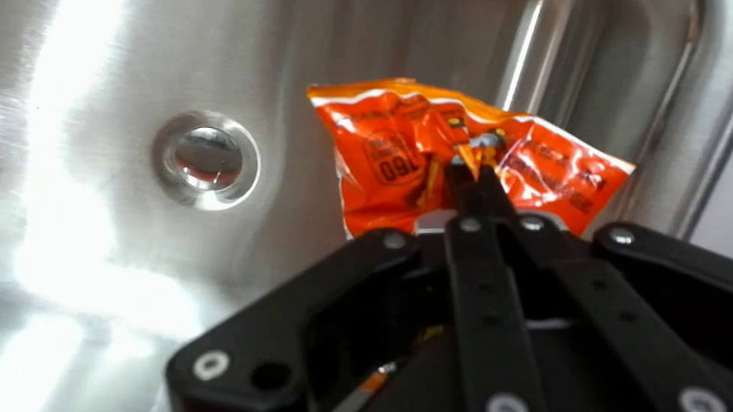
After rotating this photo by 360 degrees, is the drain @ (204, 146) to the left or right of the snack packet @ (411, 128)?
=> left
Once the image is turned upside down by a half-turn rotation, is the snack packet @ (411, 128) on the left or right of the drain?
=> left
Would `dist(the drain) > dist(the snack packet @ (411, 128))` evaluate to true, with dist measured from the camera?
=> yes
